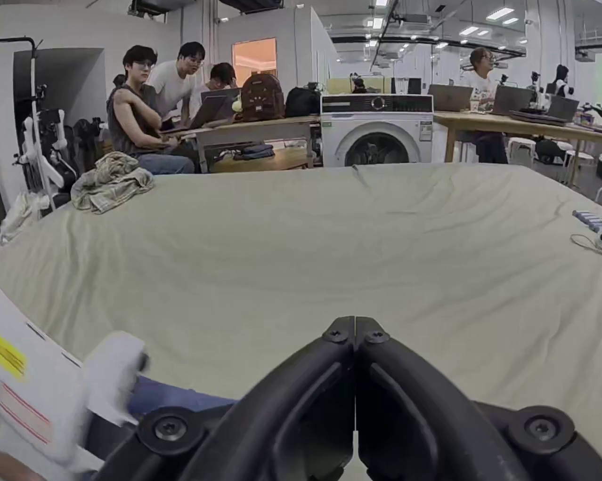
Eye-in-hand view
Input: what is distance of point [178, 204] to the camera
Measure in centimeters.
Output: 74.9 centimeters
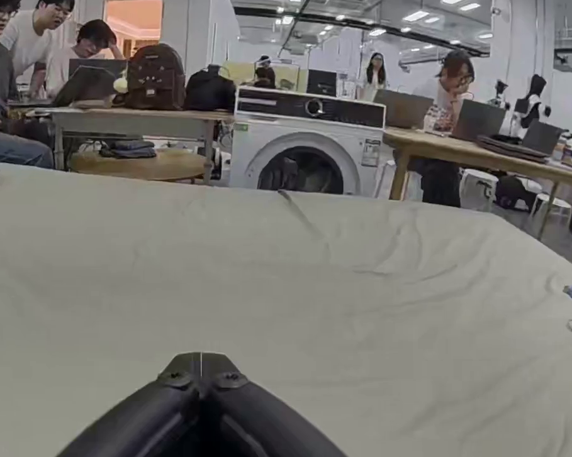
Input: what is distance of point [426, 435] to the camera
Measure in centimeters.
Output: 28.9 centimeters
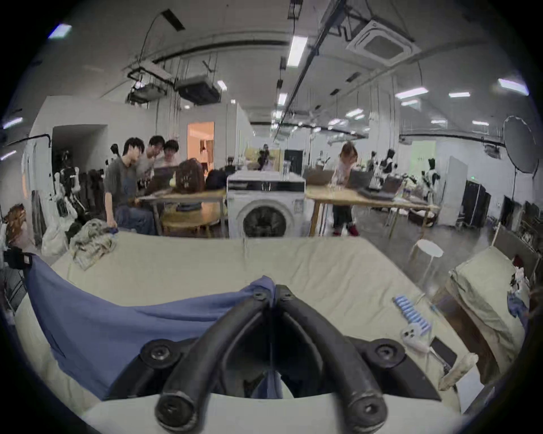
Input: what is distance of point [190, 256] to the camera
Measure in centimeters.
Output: 67.0 centimeters
